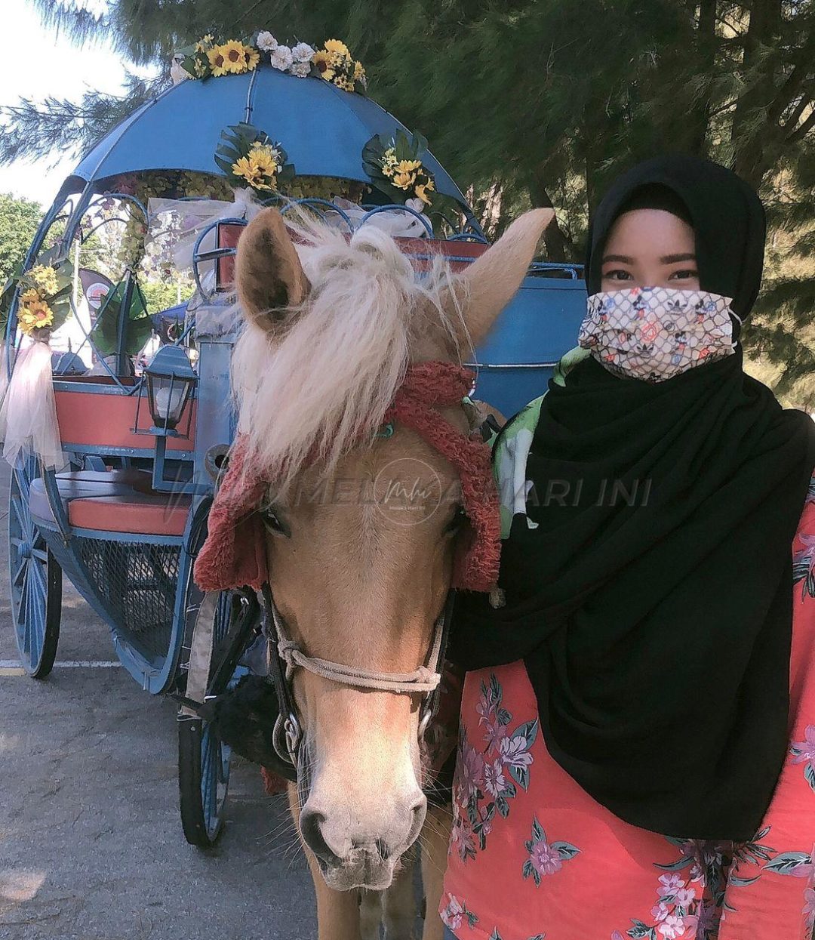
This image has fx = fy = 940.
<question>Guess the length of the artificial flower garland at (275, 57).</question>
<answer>2.3 ft</answer>
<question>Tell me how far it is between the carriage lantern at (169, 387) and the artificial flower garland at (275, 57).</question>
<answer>5.1 ft</answer>
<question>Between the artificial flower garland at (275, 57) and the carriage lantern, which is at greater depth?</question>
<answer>The artificial flower garland</answer>
